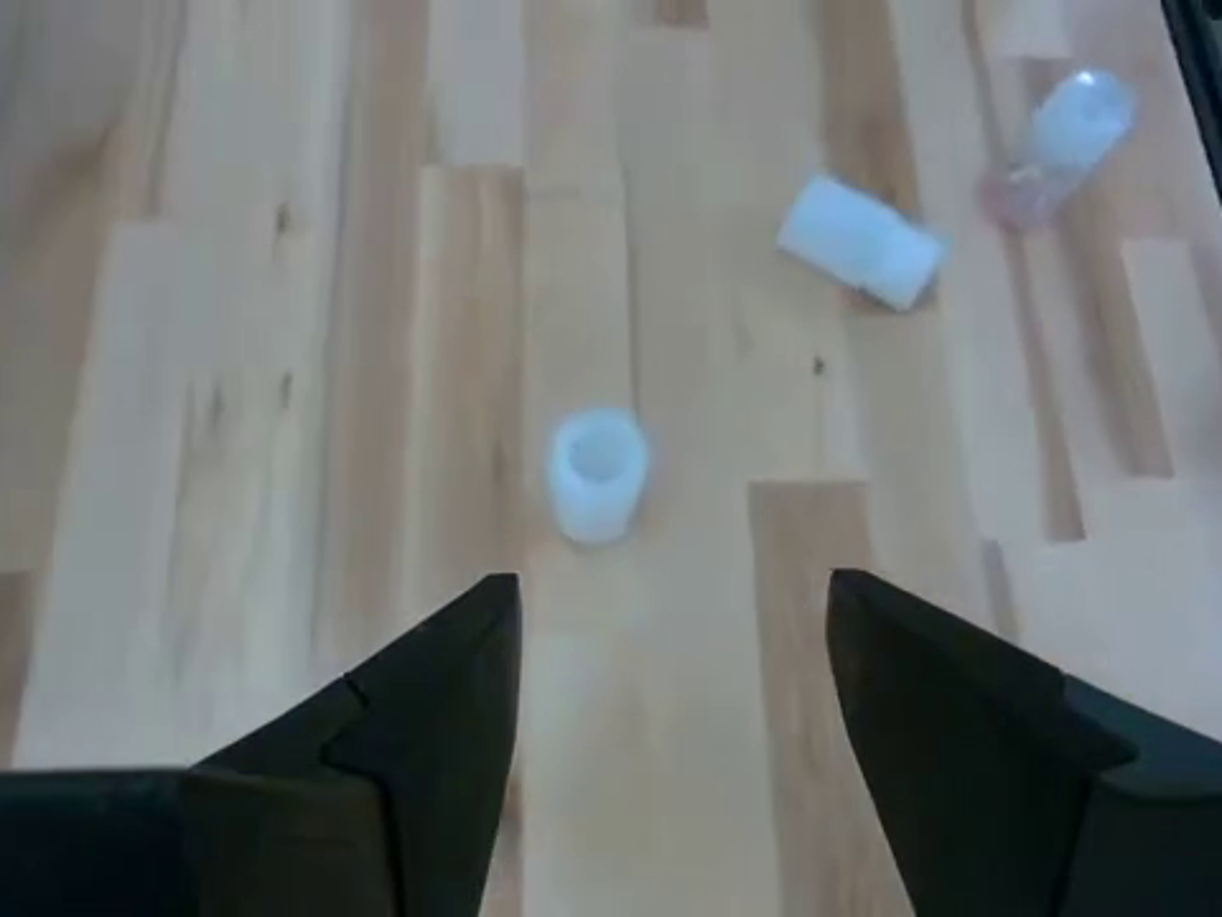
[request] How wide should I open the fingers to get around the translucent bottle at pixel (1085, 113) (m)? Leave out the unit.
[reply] 0.031
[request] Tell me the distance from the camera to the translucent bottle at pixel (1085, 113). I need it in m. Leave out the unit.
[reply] 0.314
